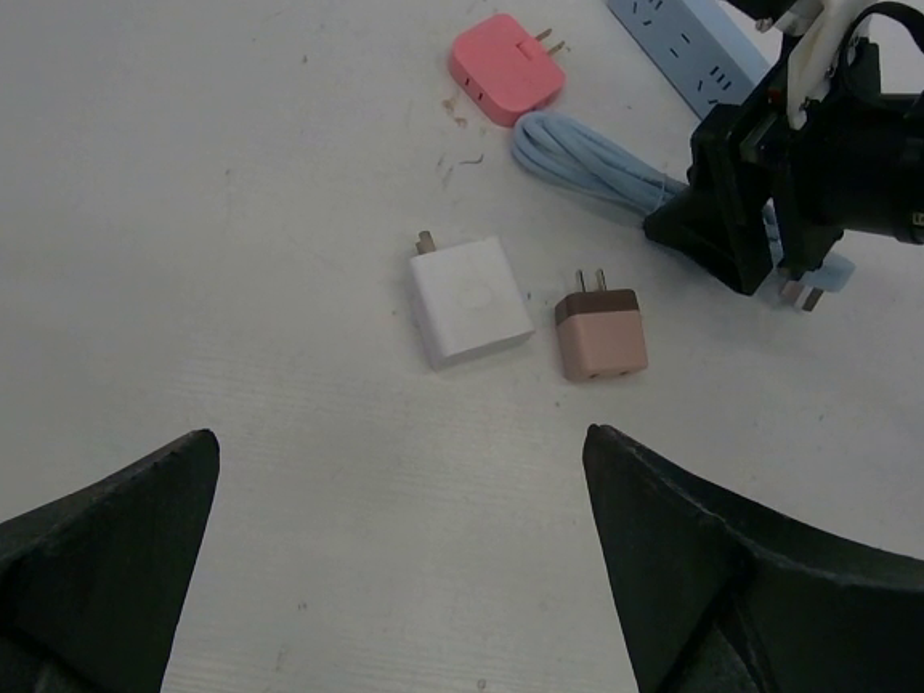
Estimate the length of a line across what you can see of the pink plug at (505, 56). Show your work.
Physical size: about 6.8 cm
Edge pixels: (477, 24), (547, 104)
Size in pixels = sqrt((547 - 477)^2 + (104 - 24)^2) = 106 px
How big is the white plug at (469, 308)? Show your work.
Physical size: about 5.7 cm
Edge pixels: (450, 247), (484, 353)
Size in pixels = sqrt((484 - 450)^2 + (353 - 247)^2) = 111 px
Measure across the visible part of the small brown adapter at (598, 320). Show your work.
Physical size: about 4.6 cm
Edge pixels: (593, 290), (607, 375)
Size in pixels = sqrt((607 - 593)^2 + (375 - 290)^2) = 86 px
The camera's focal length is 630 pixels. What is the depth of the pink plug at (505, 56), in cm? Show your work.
Depth = focal length * physical size / size in pixels = 630 * 6.8 / 106 = 40.4 cm
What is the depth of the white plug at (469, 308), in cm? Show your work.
Depth = focal length * physical size / size in pixels = 630 * 5.7 / 111 = 32.4 cm
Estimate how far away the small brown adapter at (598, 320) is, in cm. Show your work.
Depth = focal length * physical size / size in pixels = 630 * 4.6 / 86 = 33.7 cm
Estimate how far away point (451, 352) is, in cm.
30.9
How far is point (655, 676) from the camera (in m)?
0.10
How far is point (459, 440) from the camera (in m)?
0.33
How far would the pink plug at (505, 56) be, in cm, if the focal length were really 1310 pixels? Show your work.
Depth = focal length * physical size / size in pixels = 1310 * 6.8 / 106 = 84.0 cm
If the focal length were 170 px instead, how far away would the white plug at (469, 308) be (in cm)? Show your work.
Depth = focal length * physical size / size in pixels = 170 * 5.7 / 111 = 8.7 cm
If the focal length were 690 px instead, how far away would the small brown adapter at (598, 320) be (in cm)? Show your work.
Depth = focal length * physical size / size in pixels = 690 * 4.6 / 86 = 36.9 cm
